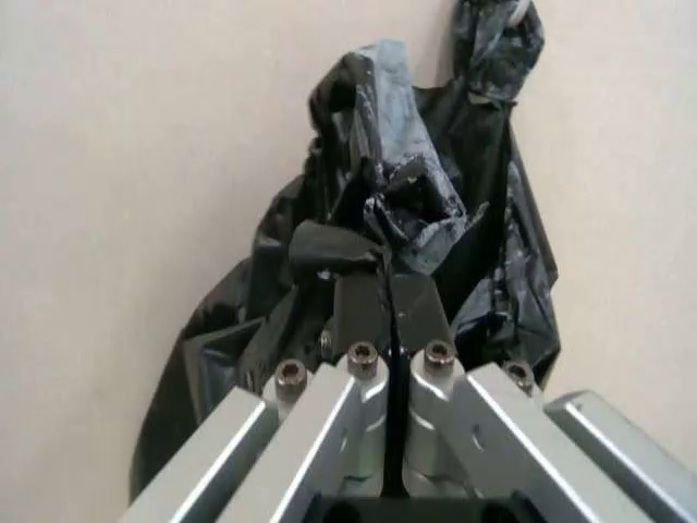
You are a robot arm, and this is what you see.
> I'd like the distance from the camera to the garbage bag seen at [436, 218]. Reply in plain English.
About 14.5 centimeters from the camera.
